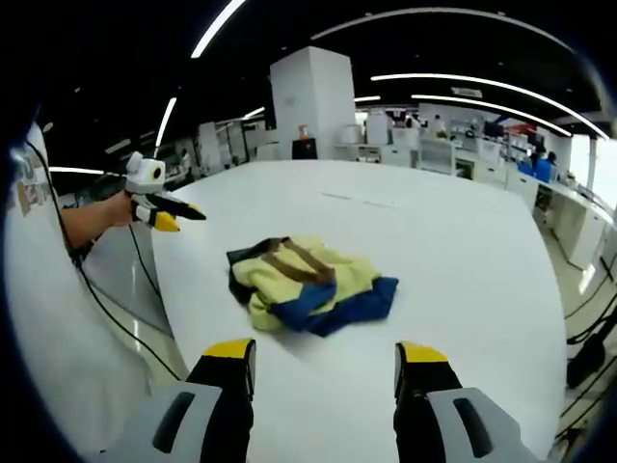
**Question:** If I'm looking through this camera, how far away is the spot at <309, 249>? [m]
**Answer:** 0.347 m.

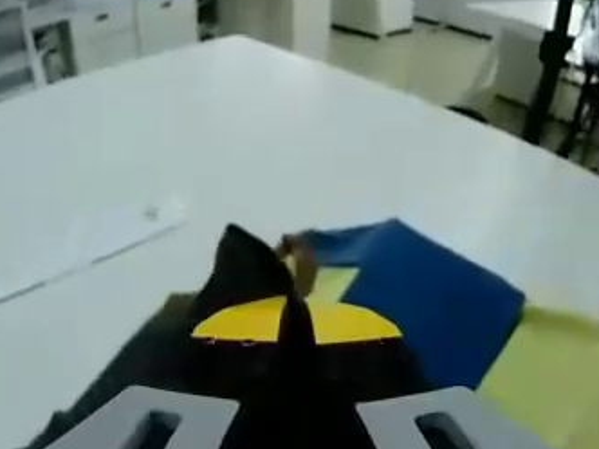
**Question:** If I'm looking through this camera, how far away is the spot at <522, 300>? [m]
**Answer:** 0.277 m.

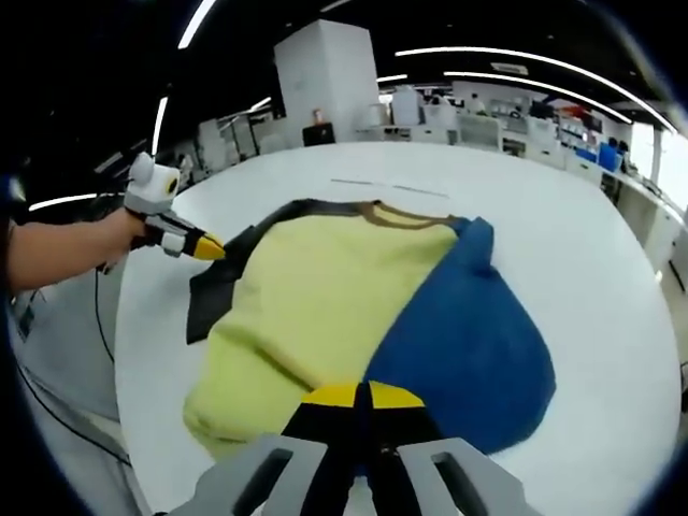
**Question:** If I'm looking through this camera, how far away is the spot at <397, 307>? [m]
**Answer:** 0.164 m.

